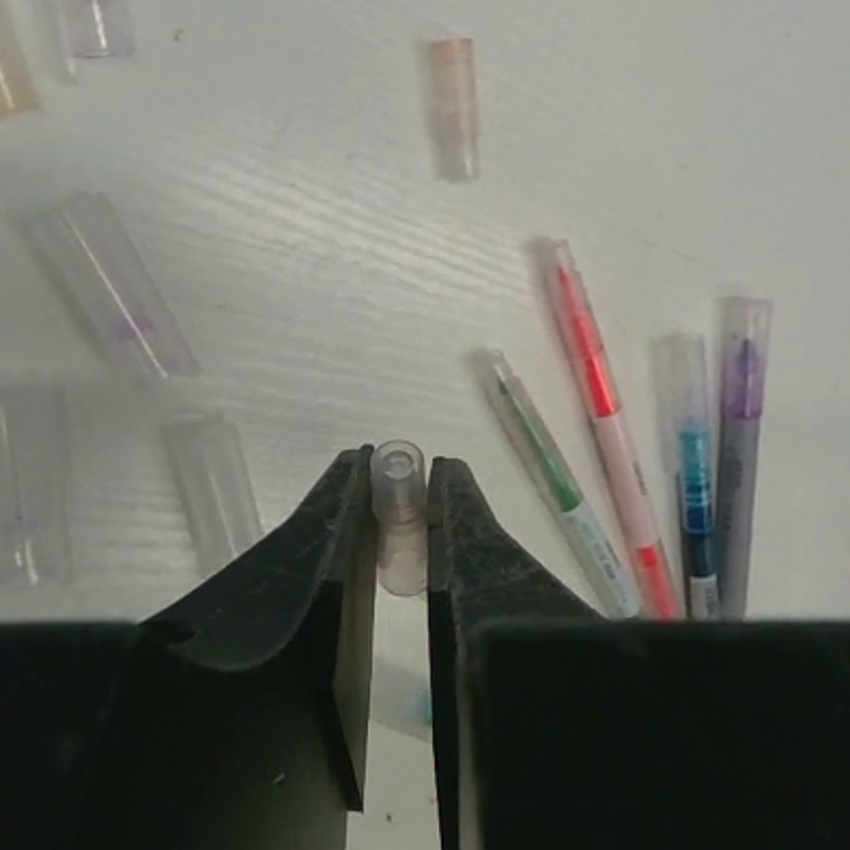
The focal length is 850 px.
Q1. Jaw opening for the pen cap @ x=80, y=239 (millimeters)?
A1. 16 mm

Q2. Need to know how long the pen cap @ x=80, y=239 is before moving on. [millimeters]
A2. 40 mm

